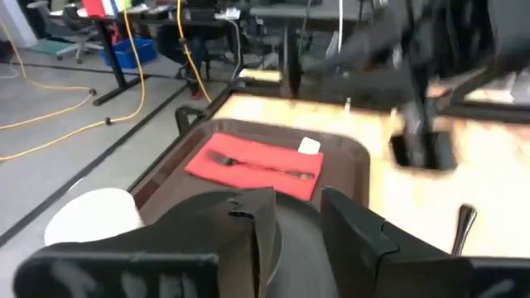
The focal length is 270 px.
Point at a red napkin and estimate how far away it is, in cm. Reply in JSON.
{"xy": [243, 176], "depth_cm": 46.7}
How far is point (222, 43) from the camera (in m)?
3.022
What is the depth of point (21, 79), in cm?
307.3
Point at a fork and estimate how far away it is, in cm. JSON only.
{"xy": [224, 160], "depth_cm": 49.8}
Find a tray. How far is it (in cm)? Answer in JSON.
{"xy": [168, 185], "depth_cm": 45.6}
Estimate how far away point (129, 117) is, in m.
2.359
